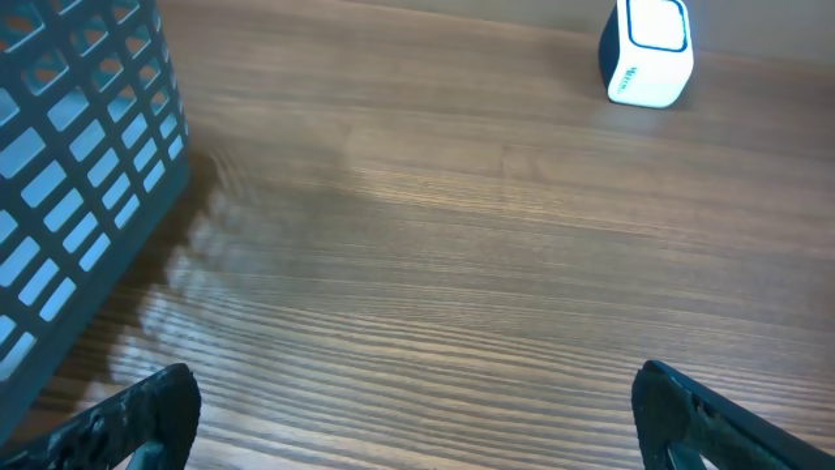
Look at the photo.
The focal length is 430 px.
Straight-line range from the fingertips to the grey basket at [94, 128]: 0.263 m.
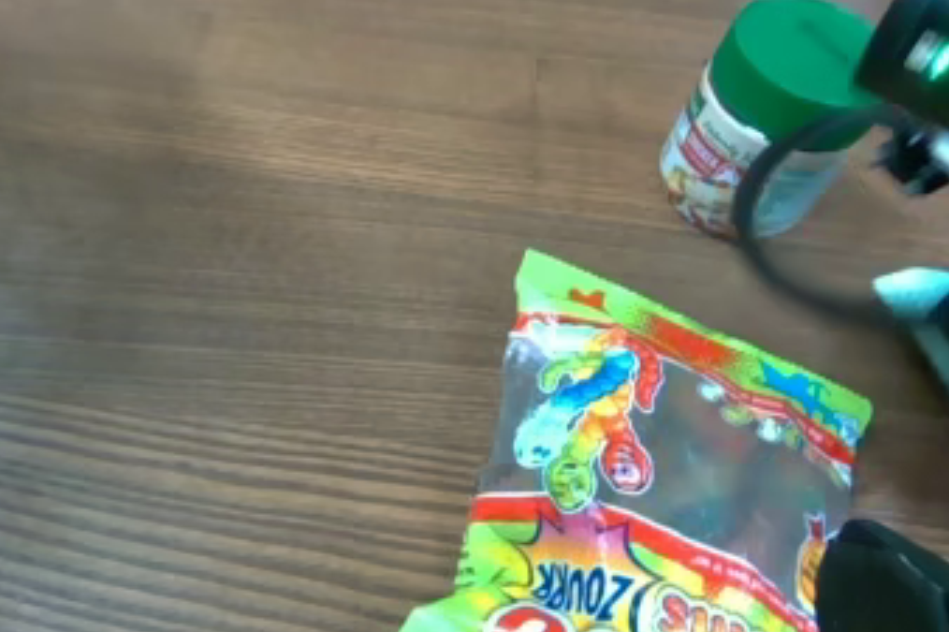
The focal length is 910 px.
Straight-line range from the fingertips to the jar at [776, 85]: 0.302 m.
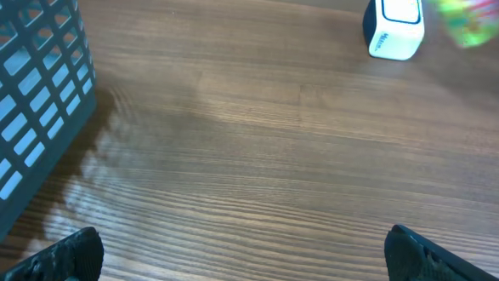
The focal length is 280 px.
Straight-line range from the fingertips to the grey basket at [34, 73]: 0.260 m.
